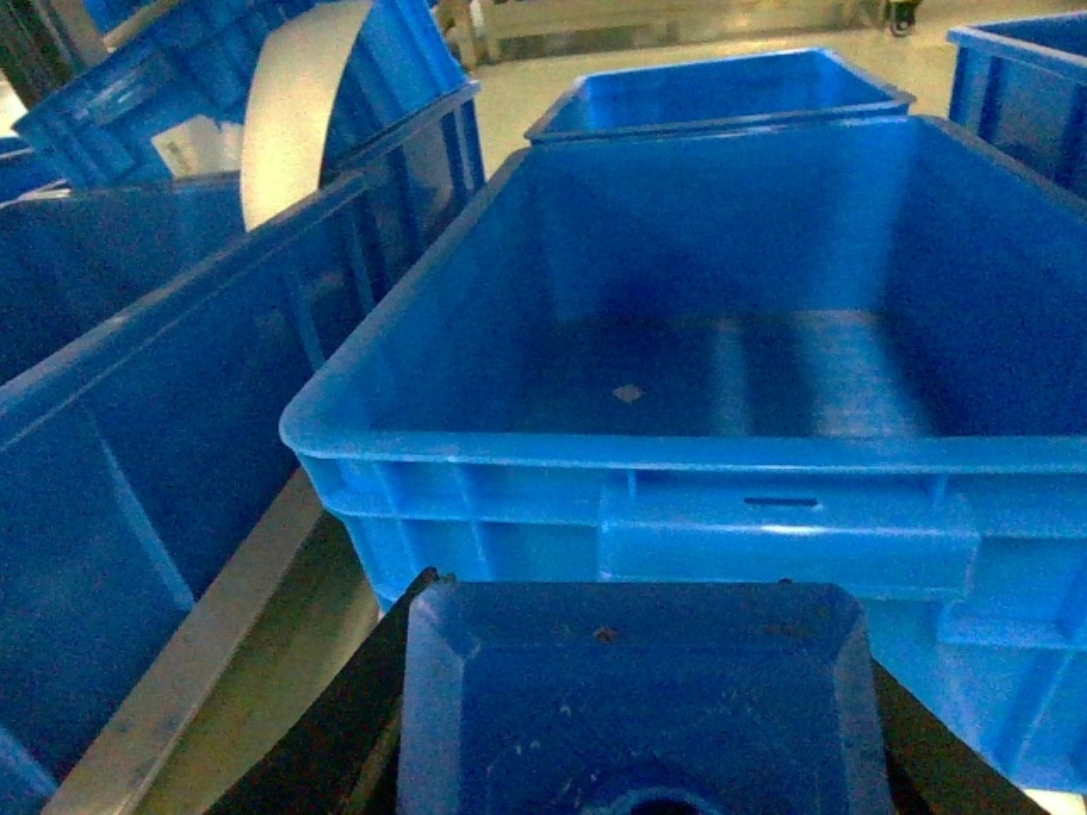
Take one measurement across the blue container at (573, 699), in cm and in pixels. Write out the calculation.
True size ≈ 4.4 cm
Opposite edges: (405, 699), (875, 699)
Size in pixels = 875 − 405 = 470 px
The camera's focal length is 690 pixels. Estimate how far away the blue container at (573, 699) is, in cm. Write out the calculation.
Depth = focal length × true size ÷ size in pixels = 690 × 4.4 ÷ 470 = 6.5 cm
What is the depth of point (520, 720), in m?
0.059
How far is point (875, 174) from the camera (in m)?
0.518
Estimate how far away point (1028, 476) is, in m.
0.177
